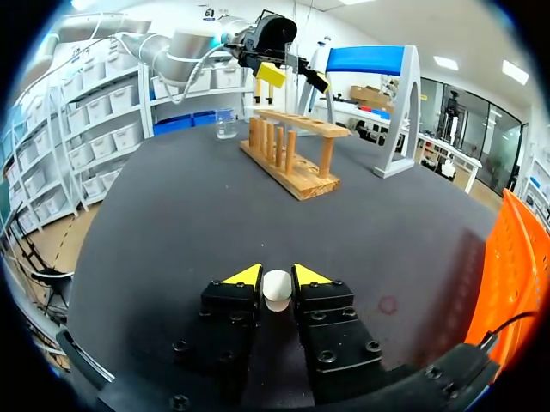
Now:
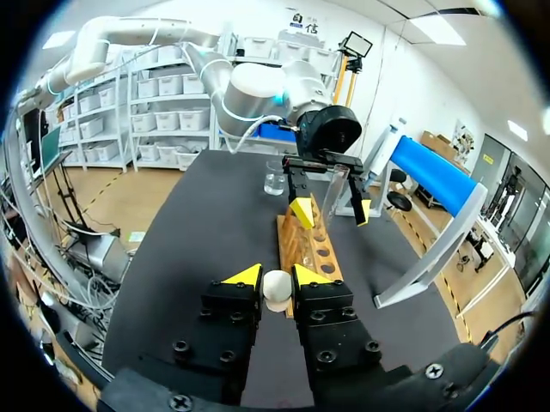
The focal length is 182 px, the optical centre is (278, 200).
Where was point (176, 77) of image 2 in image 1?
[103, 98]
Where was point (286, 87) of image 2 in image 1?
[223, 30]
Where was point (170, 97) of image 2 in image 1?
[101, 120]
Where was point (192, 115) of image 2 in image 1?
[125, 131]
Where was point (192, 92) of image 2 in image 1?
[121, 108]
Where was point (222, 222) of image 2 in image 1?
[185, 162]
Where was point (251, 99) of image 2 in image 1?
[195, 41]
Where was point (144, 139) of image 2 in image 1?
[86, 174]
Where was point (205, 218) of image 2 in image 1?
[166, 165]
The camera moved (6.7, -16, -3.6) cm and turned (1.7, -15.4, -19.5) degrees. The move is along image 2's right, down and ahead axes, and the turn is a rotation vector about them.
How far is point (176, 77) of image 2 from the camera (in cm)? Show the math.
Same point in image 1: (103, 98)
Lens distortion: too large to triangulate
Depth by eye: about 136.6 cm
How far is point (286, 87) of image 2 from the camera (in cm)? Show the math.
Same point in image 1: (223, 30)
Lens distortion: too large to triangulate
Depth by eye: about 30.7 cm
